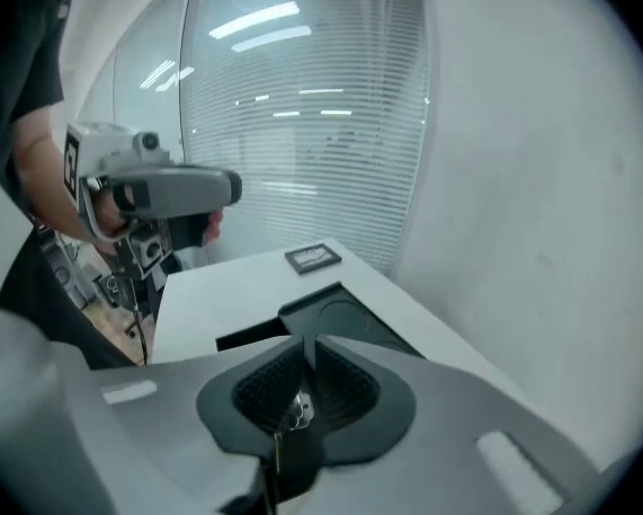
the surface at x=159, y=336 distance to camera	265mm
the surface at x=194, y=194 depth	81mm
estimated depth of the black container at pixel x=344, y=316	289mm
